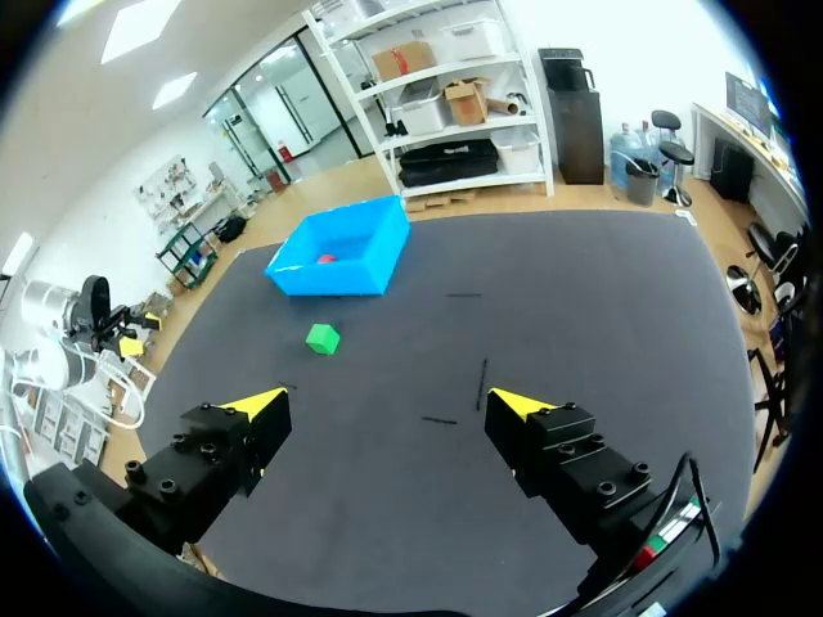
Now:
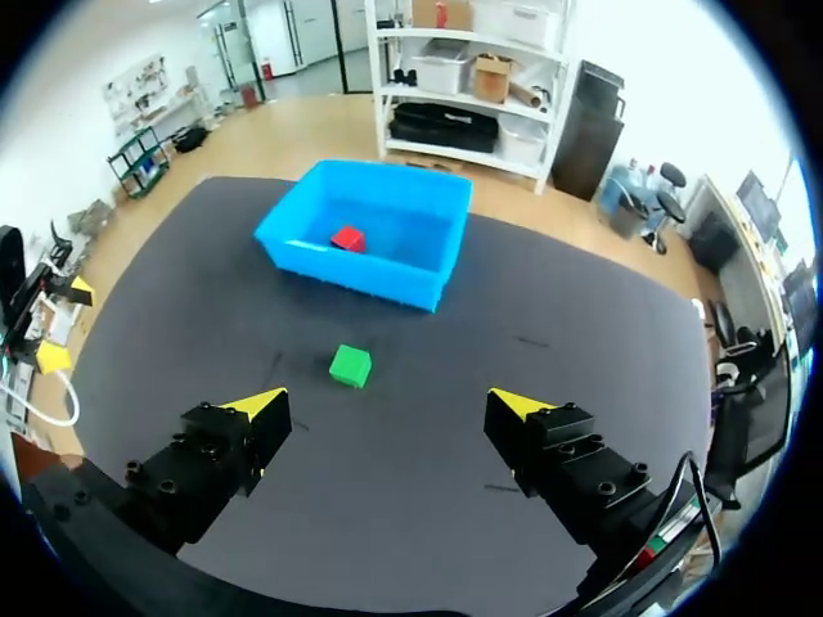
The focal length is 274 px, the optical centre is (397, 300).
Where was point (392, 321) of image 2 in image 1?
[357, 309]
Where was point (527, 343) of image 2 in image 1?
[461, 299]
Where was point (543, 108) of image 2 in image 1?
[522, 111]
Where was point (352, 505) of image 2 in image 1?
[319, 442]
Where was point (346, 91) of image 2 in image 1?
[360, 156]
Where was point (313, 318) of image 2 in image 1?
[307, 320]
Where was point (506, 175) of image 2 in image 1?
[517, 188]
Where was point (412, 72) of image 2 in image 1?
[399, 122]
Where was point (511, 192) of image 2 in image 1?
[525, 201]
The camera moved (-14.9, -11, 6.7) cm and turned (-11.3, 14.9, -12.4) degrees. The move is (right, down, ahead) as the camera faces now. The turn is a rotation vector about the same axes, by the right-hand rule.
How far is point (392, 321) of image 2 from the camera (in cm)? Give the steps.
Match in image 1: (357, 309)
Lens distortion: small
Without the rotation = (357, 309) rotated by (11.3, -14.9, 12.4) degrees = (284, 235)
Shift in x = 284 - 392 = -108 px
Pixels from centre = 284 - 397 = -113 px
Depth = (focal length · move right - pixels from centre · move ahead) / shift = (274 · (-14.9) - (-113) · 6.7) / (-108) = (-4082.6 - (-757.1)) / (-108) = -3325.5 / (-108) = 30.8 cm
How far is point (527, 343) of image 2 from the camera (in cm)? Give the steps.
Match in image 1: (461, 299)
Lens distortion: too large to triangulate
Estimated depth ≈ 27.8 cm
